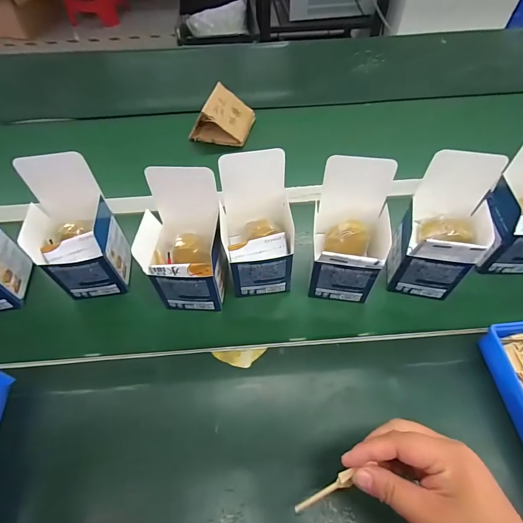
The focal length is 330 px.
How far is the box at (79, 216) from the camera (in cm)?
44.1
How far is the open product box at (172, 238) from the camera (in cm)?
42.8
